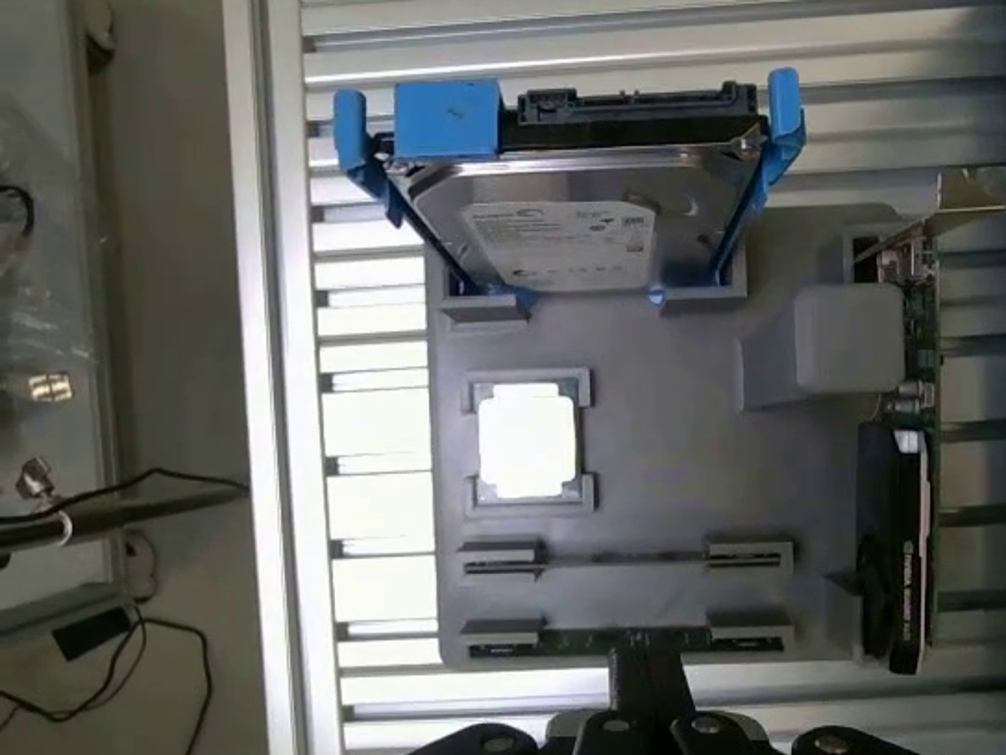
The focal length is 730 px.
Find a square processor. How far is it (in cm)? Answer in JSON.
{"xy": [527, 445], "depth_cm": 32.1}
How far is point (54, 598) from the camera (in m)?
1.034
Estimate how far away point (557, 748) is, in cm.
10.8
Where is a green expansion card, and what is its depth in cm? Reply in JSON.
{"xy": [905, 532], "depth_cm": 25.8}
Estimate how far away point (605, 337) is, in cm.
33.2
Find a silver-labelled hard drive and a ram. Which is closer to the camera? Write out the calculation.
Silver-labelled hard drive: pixel (576, 206), depth ≈ 21.5 cm
Ram: pixel (588, 635), depth ≈ 33.1 cm
Compare the depths: 21.5 < 33.1
Closer: silver-labelled hard drive
